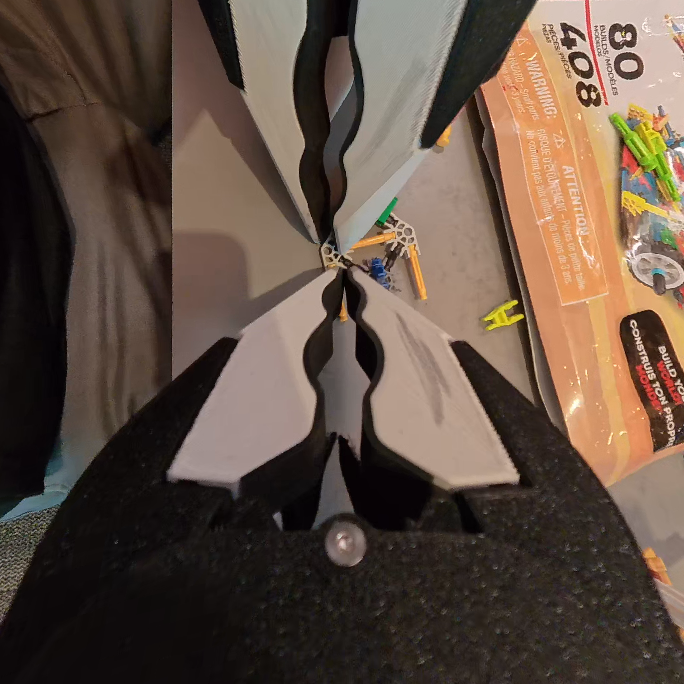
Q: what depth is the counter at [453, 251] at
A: About 174 mm
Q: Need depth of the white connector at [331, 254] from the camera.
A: About 159 mm
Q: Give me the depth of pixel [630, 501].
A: About 194 mm
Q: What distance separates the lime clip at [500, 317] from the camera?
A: About 174 mm
